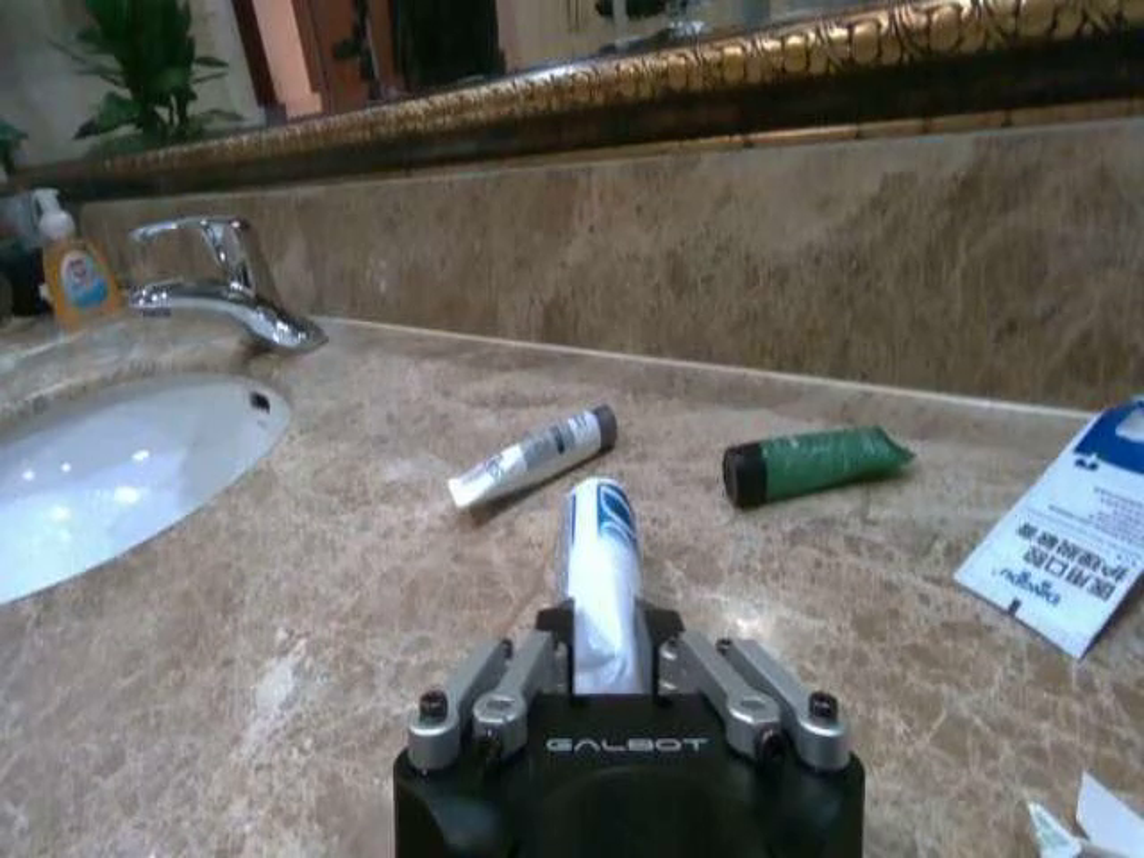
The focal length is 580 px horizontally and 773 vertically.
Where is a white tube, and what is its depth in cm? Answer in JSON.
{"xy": [569, 442], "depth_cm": 37.8}
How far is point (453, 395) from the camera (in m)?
0.51
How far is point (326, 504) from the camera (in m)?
0.40
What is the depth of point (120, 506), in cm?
47.8
